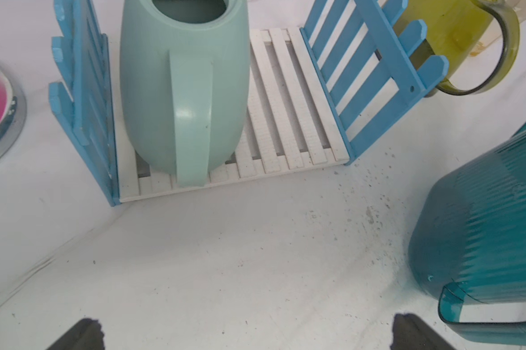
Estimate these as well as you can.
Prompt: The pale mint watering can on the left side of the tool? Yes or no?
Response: yes

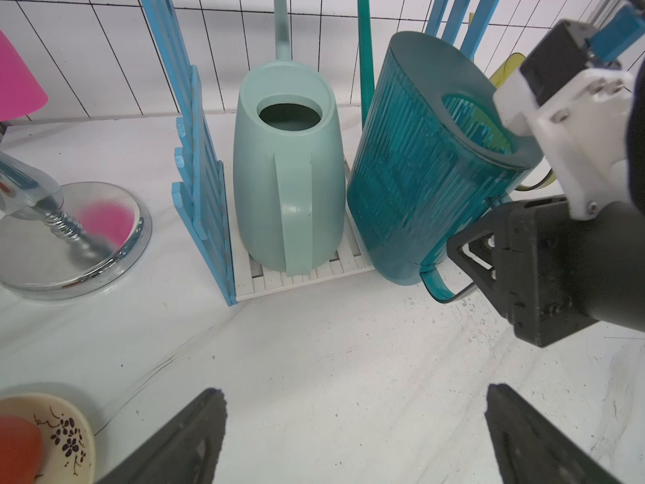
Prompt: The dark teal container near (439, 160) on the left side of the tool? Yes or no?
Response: no

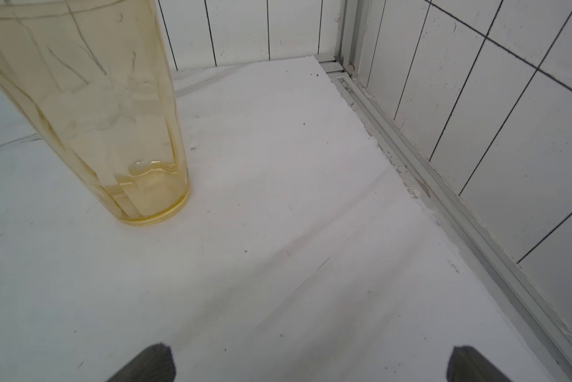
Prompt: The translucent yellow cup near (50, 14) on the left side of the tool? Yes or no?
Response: yes

